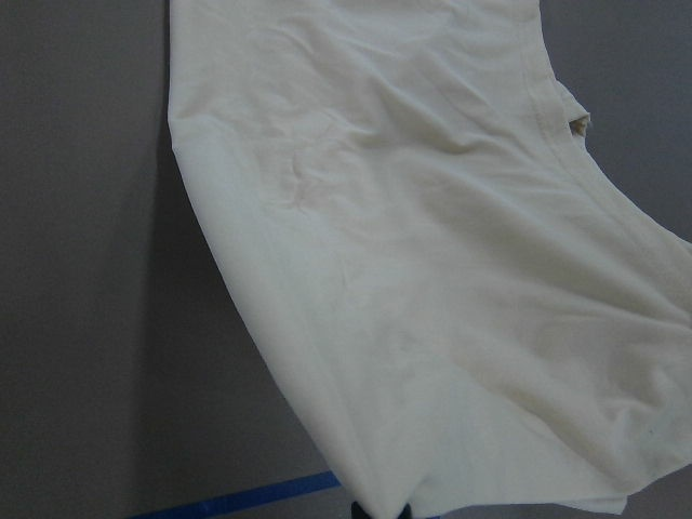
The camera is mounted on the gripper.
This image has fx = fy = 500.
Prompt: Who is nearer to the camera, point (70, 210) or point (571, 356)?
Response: Point (70, 210) is the nearer one.

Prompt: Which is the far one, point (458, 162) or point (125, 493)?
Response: Point (458, 162), I'd say.

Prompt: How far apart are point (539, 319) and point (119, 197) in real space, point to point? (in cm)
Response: About 26.7 centimetres, straight-line.

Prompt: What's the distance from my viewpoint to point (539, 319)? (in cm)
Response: The camera is 32.8 centimetres from point (539, 319).

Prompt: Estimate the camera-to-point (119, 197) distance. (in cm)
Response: It's 28.2 centimetres away.

